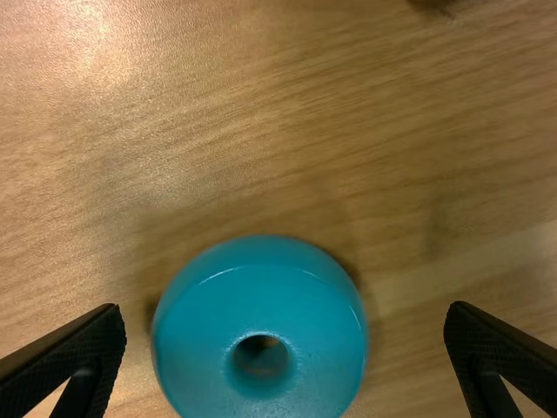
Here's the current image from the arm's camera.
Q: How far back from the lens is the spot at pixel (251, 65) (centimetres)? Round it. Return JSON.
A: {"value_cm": 9}
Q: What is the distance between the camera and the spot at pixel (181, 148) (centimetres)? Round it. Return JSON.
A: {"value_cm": 10}
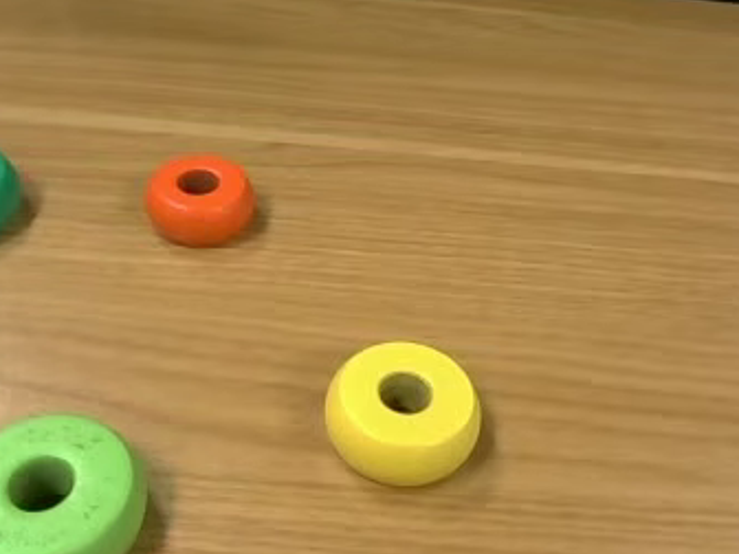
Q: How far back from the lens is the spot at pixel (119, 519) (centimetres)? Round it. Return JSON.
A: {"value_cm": 23}
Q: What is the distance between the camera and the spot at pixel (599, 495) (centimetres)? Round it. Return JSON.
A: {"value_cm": 27}
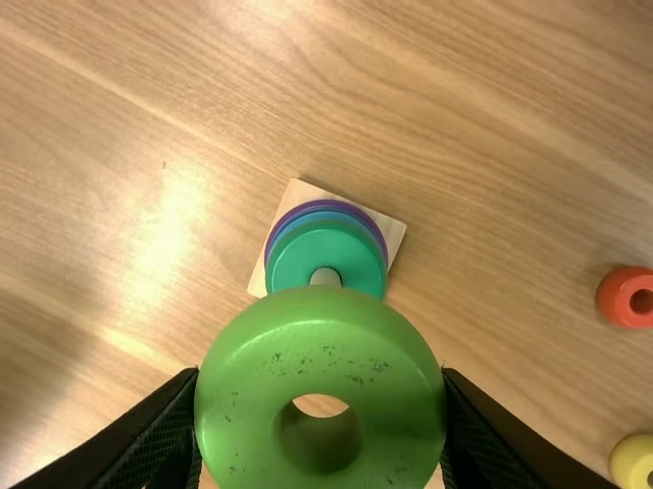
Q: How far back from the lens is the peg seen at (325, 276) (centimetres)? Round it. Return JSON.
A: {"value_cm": 18}
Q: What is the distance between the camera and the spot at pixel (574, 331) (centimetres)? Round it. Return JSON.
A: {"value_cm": 29}
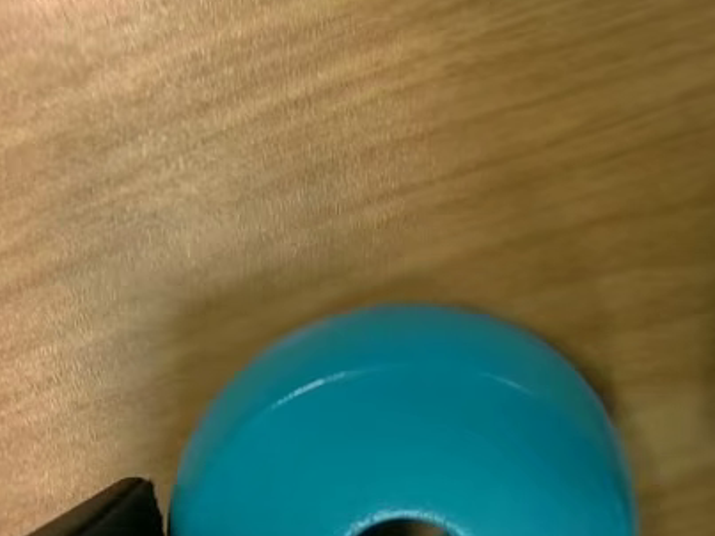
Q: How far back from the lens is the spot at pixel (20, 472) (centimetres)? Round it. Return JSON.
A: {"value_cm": 11}
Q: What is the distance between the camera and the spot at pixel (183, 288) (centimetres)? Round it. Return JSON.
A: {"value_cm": 10}
